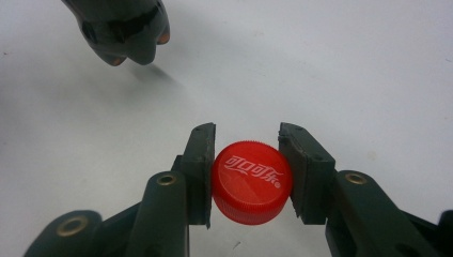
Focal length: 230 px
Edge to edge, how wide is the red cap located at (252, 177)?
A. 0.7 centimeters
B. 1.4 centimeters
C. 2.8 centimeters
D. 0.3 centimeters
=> C.
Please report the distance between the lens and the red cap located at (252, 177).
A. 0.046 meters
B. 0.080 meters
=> B.
